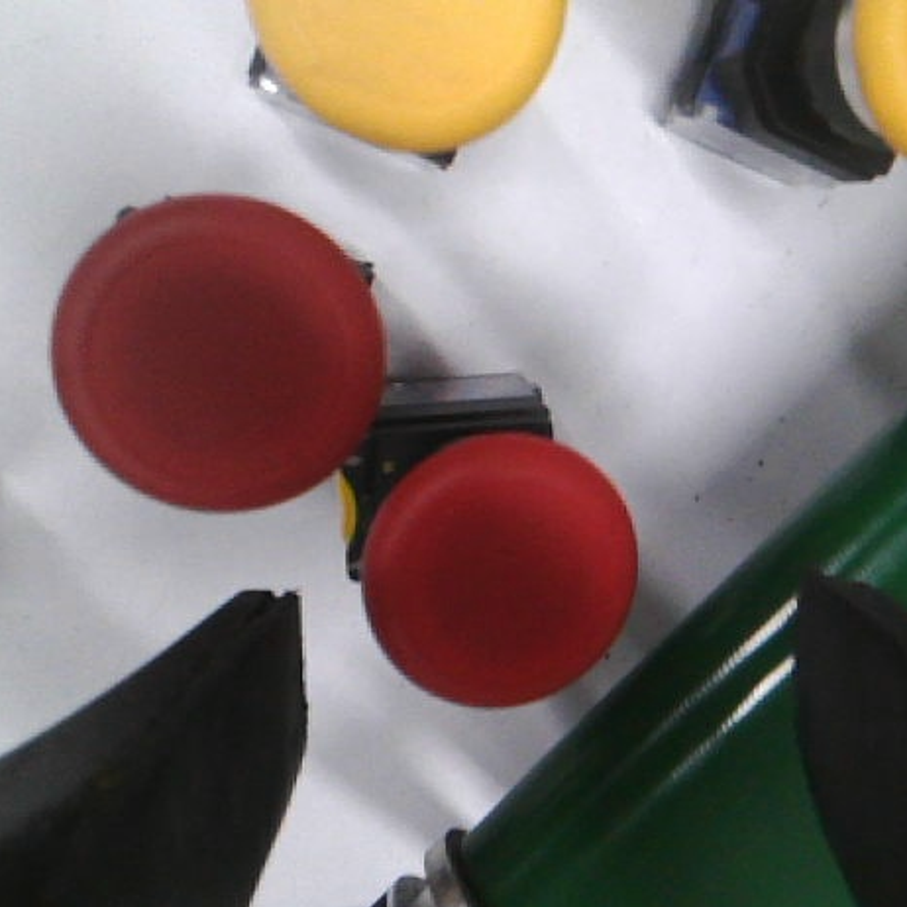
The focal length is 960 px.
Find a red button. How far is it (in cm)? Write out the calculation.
Location: (218, 354)
Edges: (218, 197), (218, 509)
Size in the image = 509 - 197 = 312 px
Physical size ≈ 3.8 cm
Distance = focal length × physical size / size in the image = 960 × 3.8 / 312 = 11.7 cm
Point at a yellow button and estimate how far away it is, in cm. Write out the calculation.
Location: (423, 77)
Edges: (281, 76), (542, 76)
Size in the image = 542 - 281 = 261 px
Physical size ≈ 3.1 cm
Distance = focal length × physical size / size in the image = 960 × 3.1 / 261 = 11.4 cm
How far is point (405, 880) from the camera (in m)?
0.159
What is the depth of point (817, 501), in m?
0.161
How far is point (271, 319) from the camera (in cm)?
11.6
